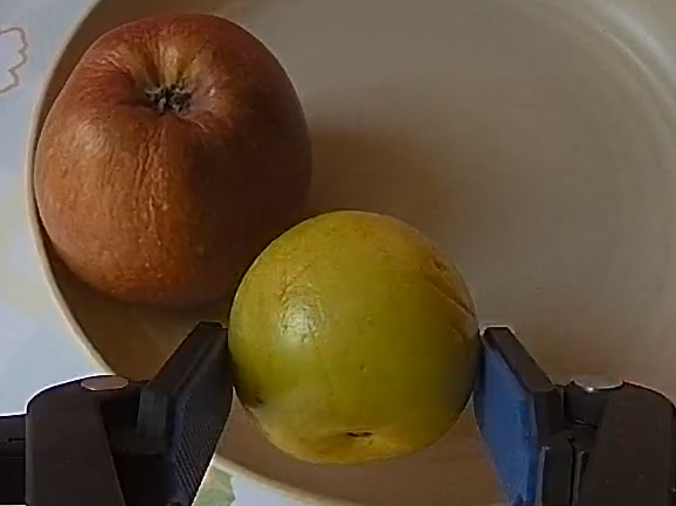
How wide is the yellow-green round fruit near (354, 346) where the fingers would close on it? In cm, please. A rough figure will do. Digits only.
4
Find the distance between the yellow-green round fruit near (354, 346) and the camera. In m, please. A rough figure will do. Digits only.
0.13
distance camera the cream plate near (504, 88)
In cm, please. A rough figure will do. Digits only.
25
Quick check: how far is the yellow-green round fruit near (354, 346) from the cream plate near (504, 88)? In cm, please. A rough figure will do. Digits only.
14
